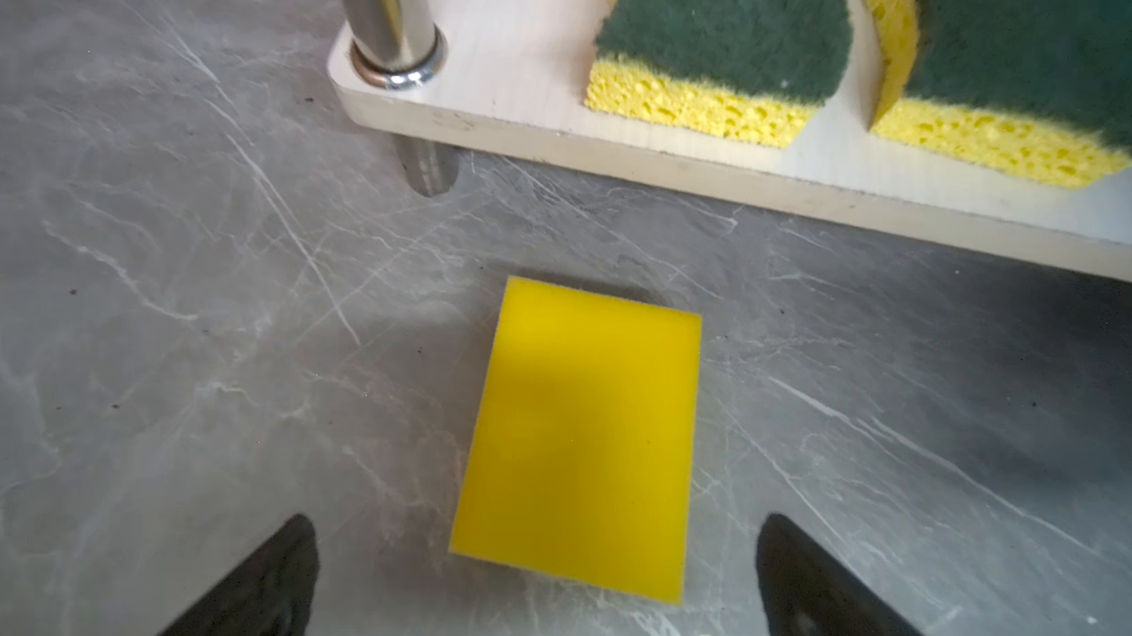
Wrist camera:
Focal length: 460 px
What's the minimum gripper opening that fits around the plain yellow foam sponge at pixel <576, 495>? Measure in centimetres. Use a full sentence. A gripper closing on the plain yellow foam sponge at pixel <576, 495> needs an opening of about 6.9 cm.
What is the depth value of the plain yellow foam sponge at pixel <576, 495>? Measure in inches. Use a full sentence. The estimated depth of the plain yellow foam sponge at pixel <576, 495> from the camera is 5.6 in.
